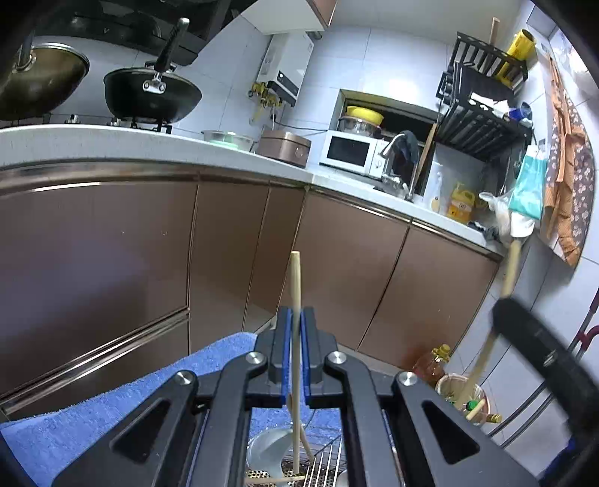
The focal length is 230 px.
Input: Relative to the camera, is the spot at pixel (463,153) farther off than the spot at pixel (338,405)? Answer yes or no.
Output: yes
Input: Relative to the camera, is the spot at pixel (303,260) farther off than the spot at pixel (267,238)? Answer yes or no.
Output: yes
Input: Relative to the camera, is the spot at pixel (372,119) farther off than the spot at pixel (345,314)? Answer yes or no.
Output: yes
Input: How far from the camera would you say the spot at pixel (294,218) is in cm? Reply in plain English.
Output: Relative to the camera, the spot at pixel (294,218) sits at a depth of 95.2 cm.
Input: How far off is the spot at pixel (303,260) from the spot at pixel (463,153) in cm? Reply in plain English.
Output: The spot at pixel (463,153) and the spot at pixel (303,260) are 121.2 cm apart.
